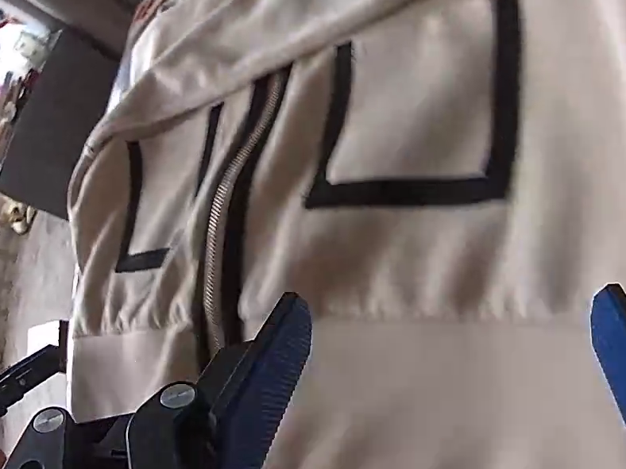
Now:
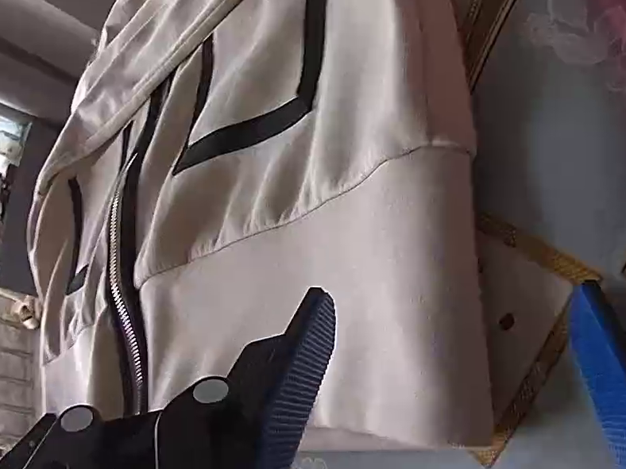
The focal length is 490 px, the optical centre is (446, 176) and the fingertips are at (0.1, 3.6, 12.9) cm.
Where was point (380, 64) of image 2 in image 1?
[625, 196]
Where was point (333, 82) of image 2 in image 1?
[544, 183]
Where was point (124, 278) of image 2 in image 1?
[224, 305]
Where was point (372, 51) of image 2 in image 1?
[608, 173]
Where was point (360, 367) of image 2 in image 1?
out of view
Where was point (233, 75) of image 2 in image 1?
[398, 117]
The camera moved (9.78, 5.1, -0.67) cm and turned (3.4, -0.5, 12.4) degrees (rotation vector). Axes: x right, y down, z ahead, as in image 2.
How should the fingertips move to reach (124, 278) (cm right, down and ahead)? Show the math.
Match in image 1: (224, 305)
Lens distortion: too large to triangulate
Depth by eye ≈ 25.8 cm
Right of the camera ≈ -20.6 cm
Down from the camera ≈ 6.5 cm
Offset = (right, down, depth) - fingertips = (-20.6, 6.5, 25.8) - (0.1, 3.6, 12.9) = (-20.7, 2.9, 12.9) cm
Would the fingertips close on that exact spot? no
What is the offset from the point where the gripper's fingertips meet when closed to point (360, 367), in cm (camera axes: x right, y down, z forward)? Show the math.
Match in image 1: out of view, so can't triangulate
Depth by eye ≈ 15.3 cm
Right of the camera ≈ -2.9 cm
Down from the camera ≈ 6.4 cm
Offset = (right, down, depth) - fingertips = (-2.9, 6.4, 15.3) - (0.1, 3.6, 12.9) = (-3.0, 2.8, 2.4) cm
Would the fingertips close on that exact spot? no
